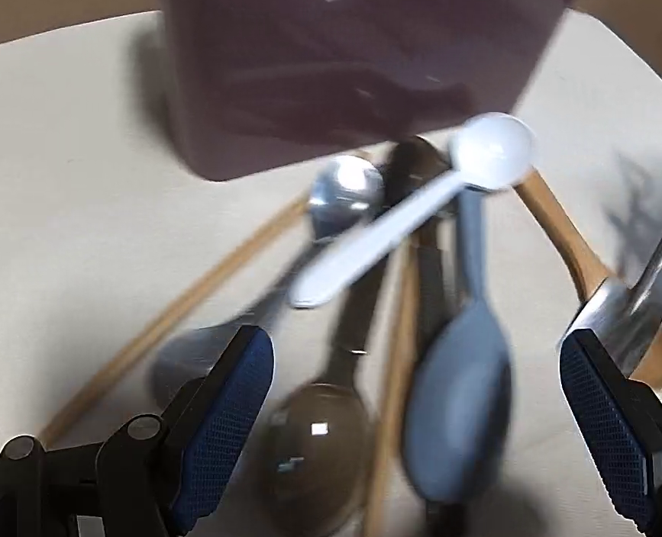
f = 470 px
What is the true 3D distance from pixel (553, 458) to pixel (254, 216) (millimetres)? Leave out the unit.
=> 141
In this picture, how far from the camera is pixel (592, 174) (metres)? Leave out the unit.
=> 0.218
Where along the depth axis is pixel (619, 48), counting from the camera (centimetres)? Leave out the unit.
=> 30.8
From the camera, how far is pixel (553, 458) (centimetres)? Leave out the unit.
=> 14.0
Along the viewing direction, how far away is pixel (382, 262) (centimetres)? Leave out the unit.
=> 17.4
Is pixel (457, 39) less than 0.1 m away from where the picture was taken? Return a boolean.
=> false
